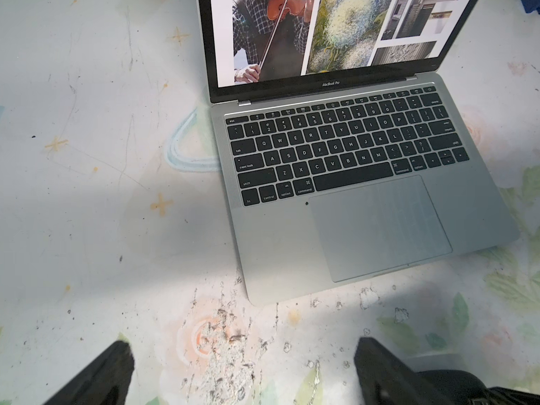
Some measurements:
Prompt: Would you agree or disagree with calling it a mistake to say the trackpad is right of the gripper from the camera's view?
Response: disagree

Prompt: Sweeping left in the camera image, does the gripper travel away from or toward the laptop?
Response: away from

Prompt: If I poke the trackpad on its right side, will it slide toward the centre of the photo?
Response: yes

